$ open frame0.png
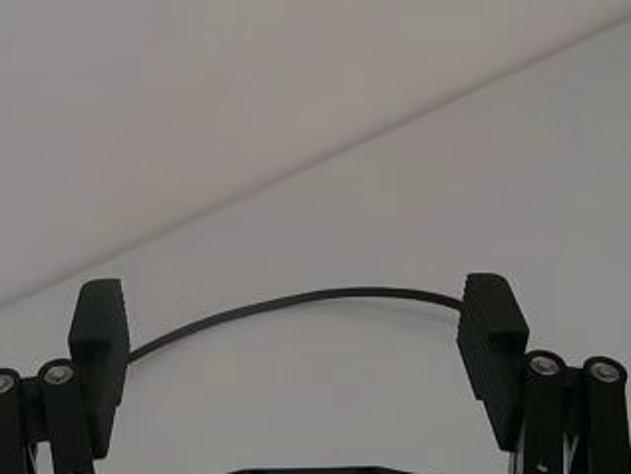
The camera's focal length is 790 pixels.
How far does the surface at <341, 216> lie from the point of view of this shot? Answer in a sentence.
Measured from the camera, the surface at <341, 216> is 48.8 centimetres away.
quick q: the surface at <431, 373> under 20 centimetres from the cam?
No.
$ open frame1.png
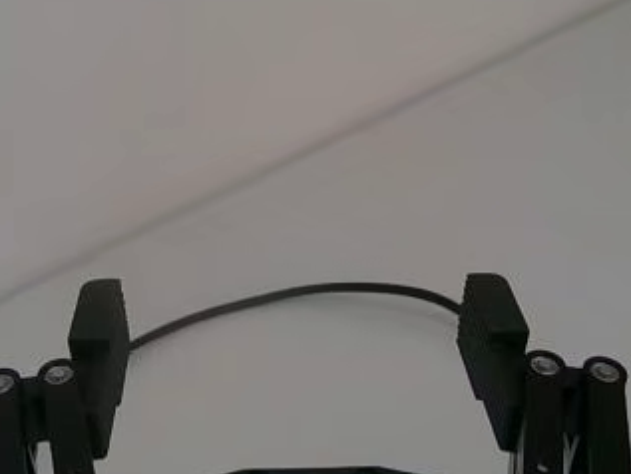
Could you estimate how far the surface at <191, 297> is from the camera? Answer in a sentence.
The camera sees the surface at <191, 297> at a depth of 43.4 centimetres.
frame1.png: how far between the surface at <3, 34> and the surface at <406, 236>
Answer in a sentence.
Measured in 3D, the distance from the surface at <3, 34> to the surface at <406, 236> is 24.7 centimetres.
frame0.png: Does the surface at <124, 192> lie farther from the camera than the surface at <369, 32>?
No.
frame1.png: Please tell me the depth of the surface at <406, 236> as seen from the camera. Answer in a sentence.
The distance between the camera and the surface at <406, 236> comes out to 45.4 centimetres.
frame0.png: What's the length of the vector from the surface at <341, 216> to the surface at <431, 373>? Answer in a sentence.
In the real scene, the surface at <341, 216> and the surface at <431, 373> are separated by 14.7 centimetres, point to point.
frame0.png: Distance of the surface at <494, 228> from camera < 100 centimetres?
Yes.
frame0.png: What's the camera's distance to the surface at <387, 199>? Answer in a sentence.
The distance between the lens and the surface at <387, 199> is 49.6 centimetres.
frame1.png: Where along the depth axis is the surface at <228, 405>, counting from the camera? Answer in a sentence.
The camera is separated from the surface at <228, 405> by 36.6 centimetres.
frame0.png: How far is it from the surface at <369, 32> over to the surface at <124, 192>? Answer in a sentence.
The real-world distance between the surface at <369, 32> and the surface at <124, 192> is approximately 20.7 centimetres.
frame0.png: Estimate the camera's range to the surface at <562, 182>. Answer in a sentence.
Measured from the camera, the surface at <562, 182> is 47.8 centimetres away.
